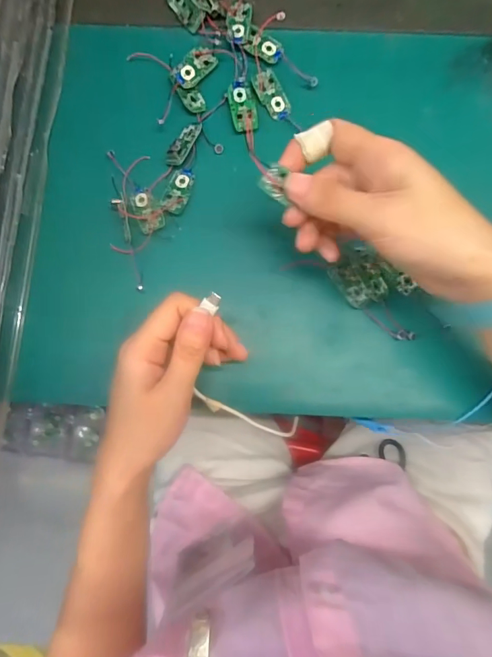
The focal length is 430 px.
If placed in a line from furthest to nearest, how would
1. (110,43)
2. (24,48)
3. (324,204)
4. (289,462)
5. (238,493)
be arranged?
(289,462), (238,493), (110,43), (24,48), (324,204)

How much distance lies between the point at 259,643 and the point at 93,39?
1.426 feet

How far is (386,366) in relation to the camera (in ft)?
1.06

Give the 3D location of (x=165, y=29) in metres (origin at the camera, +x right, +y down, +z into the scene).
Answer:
(-0.065, -0.240, 0.346)

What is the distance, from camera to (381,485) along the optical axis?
44.3cm

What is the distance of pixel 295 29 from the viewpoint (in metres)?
0.35

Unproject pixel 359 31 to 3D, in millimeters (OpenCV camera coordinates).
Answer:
(90, -237, 351)

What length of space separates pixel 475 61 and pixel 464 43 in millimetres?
18

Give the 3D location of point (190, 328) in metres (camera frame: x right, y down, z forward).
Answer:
(-0.033, 0.000, 0.251)

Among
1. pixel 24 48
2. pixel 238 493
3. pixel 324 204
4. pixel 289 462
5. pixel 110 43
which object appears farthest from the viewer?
pixel 289 462

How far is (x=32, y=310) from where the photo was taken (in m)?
0.32

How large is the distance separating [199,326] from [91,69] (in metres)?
0.24

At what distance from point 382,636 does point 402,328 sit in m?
0.19

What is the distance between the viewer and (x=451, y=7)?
14.16 inches

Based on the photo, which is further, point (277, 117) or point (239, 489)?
point (239, 489)

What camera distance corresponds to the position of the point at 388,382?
322 millimetres

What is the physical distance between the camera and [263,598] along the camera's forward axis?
26.2 centimetres

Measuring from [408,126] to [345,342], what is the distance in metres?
0.18

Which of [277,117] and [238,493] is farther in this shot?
[238,493]

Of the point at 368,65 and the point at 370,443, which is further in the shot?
the point at 370,443

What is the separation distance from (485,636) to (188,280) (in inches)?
10.63

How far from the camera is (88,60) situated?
0.33 metres

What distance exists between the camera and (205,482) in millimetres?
481
